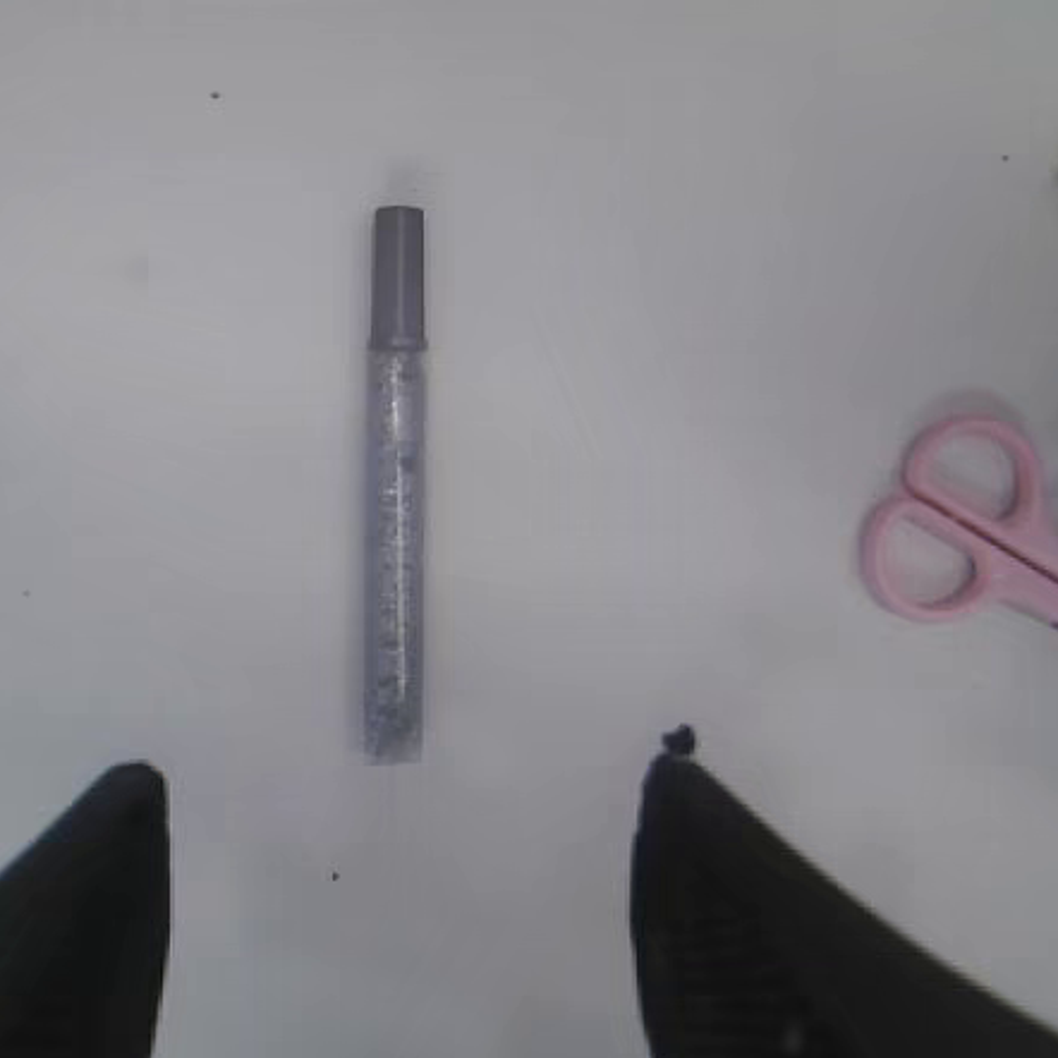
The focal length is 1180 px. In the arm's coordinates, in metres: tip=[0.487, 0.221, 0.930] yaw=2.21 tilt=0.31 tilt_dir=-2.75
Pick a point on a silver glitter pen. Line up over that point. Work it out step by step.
Silver glitter pen: at (396, 345)
Spot straight below the gripper: (338, 638)
Gap right in the picture ≈ 0.012 m
Gap up in the picture ≈ 0.068 m
Picture right, in the arm's axes = (cos(yaw), sin(yaw)) = (cos(2.21), sin(2.21)) = (-0.597, 0.803)
Picture up, in the arm's axes = (-sin(yaw), cos(yaw)) = (-0.803, -0.597)
Move = gap right × picture right + gap up × picture up = 0.012 × (-0.597, 0.803) + 0.068 × (-0.803, -0.597) = (-0.062, -0.031) m
New position = tip + move = (0.487, 0.221) + (-0.062, -0.031) = (0.425, 0.190) m
Length of the move = √((-0.062)² + (-0.031)²) = 0.069 m
Lined up already (within 0.02 m)? 0.069 ≥ 0.02, so no
